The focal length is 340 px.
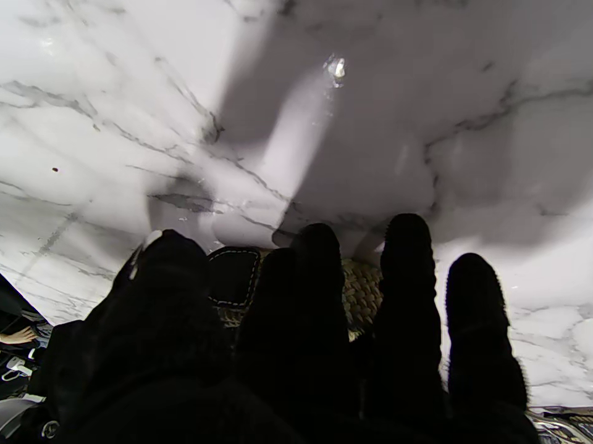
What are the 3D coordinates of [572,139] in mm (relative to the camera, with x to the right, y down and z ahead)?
(73, -22, 83)

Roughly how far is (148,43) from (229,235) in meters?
0.092

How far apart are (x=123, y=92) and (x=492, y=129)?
11.8cm

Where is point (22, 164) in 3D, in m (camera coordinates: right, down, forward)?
(-0.139, -0.029, 0.185)

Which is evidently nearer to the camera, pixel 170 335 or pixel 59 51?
pixel 170 335

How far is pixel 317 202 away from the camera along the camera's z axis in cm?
13.6

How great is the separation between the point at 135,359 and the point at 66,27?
102 mm

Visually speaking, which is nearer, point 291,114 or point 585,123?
point 585,123

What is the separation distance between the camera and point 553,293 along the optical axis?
135 millimetres

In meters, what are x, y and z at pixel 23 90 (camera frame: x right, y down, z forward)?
(-0.103, -0.050, 0.138)

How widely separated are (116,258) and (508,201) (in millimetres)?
252

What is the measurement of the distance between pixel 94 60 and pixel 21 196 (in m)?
0.148

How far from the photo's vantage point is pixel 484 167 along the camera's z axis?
99 mm

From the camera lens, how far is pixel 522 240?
0.117 meters

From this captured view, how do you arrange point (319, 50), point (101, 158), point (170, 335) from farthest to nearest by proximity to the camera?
point (101, 158) → point (319, 50) → point (170, 335)

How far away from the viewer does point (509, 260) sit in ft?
0.419

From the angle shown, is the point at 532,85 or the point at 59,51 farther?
the point at 59,51

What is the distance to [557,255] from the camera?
4.61 inches

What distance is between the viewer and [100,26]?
104mm

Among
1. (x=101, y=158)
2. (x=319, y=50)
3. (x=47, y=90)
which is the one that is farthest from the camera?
(x=101, y=158)

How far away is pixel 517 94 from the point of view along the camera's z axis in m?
0.080

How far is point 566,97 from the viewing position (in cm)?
7.6
